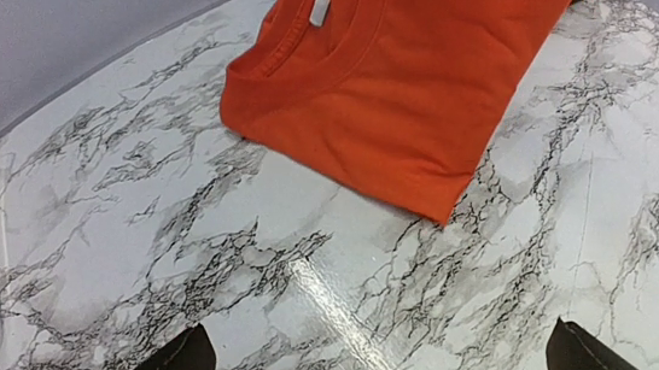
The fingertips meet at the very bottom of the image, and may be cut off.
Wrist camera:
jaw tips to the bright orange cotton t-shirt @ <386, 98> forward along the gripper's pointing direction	0.205m.
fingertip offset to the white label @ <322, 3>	0.039m left; 0.063m up; 0.222m forward.
